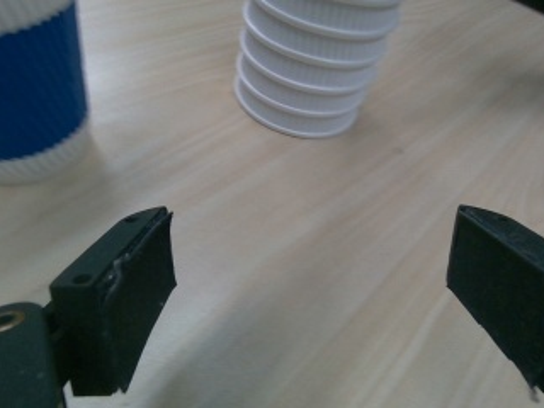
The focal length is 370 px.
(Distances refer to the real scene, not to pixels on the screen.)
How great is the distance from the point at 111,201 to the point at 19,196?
0.04 m

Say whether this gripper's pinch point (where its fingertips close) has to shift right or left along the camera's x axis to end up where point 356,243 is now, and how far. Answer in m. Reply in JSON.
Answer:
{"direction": "right", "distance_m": 0.028}

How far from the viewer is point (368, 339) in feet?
0.47

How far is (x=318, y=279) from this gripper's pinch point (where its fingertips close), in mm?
50

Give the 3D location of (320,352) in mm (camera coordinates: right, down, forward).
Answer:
(18, 55, 137)

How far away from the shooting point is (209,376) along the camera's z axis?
12.5 centimetres

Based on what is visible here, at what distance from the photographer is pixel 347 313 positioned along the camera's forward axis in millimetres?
149

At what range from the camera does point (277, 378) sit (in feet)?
0.42

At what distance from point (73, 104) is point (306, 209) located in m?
0.11

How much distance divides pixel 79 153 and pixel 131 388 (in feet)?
0.35

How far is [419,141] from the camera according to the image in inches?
9.10

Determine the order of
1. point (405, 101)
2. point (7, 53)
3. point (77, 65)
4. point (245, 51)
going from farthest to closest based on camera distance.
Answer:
1. point (405, 101)
2. point (245, 51)
3. point (77, 65)
4. point (7, 53)

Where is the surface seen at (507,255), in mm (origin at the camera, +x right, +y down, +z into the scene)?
(48, 11, 74)

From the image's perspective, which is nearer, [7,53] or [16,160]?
[7,53]

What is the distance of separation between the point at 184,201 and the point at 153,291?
87 millimetres

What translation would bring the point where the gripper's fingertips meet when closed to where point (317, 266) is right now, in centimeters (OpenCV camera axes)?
(0.9, 1.9, 4.7)

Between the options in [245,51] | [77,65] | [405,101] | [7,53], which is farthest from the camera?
[405,101]

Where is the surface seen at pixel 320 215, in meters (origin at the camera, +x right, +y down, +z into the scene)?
(0.023, 0.005, 0.178)

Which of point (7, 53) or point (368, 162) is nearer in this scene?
point (7, 53)

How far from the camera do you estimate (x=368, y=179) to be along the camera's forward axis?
0.20 meters

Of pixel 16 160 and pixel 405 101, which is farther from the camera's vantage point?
pixel 405 101

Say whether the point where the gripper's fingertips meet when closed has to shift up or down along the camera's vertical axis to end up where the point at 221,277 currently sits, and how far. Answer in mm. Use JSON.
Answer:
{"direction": "down", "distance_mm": 22}

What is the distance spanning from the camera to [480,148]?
0.24 m

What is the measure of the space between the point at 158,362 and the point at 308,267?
0.07 metres

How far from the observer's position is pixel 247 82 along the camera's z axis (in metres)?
0.20

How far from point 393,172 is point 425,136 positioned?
0.159 feet

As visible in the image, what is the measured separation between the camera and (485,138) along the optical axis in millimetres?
248
